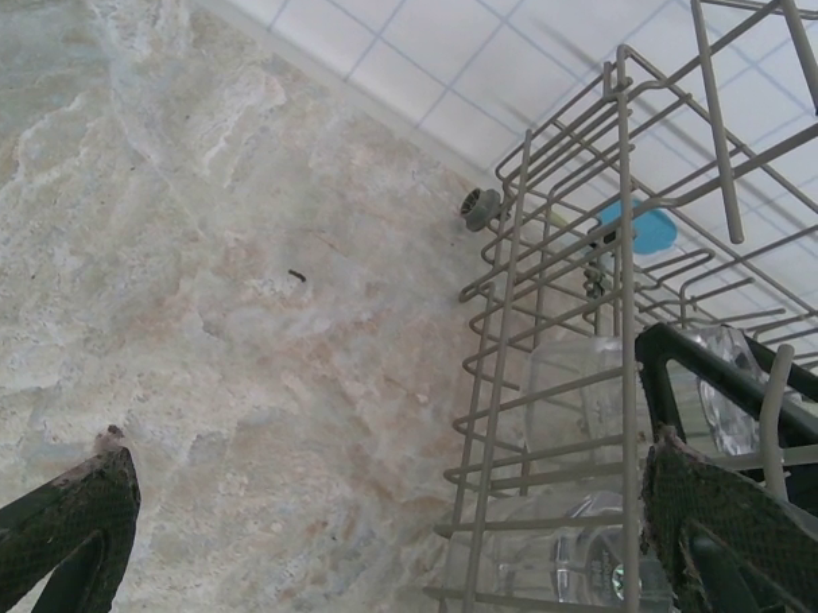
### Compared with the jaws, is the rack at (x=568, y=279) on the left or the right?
With the gripper as reference, the rack at (x=568, y=279) sits to the right.

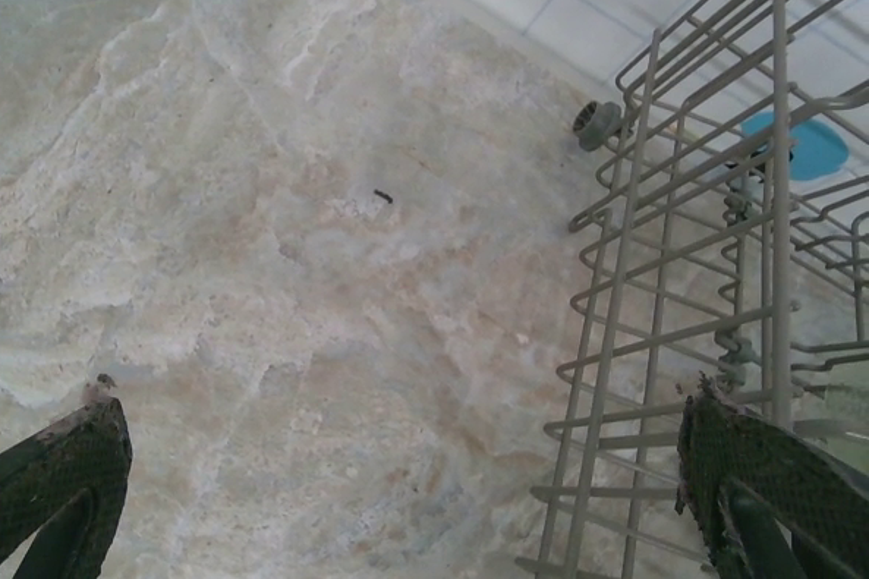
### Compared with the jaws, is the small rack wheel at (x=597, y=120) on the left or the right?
With the gripper as reference, the small rack wheel at (x=597, y=120) sits to the right.

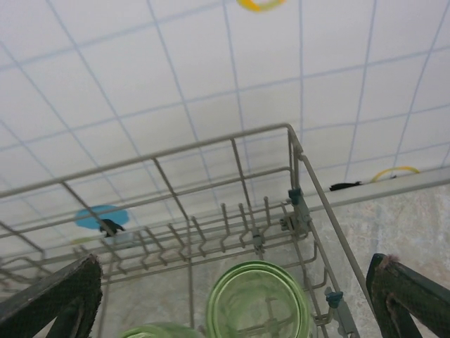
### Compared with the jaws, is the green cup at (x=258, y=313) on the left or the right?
With the gripper as reference, the green cup at (x=258, y=313) sits to the right.

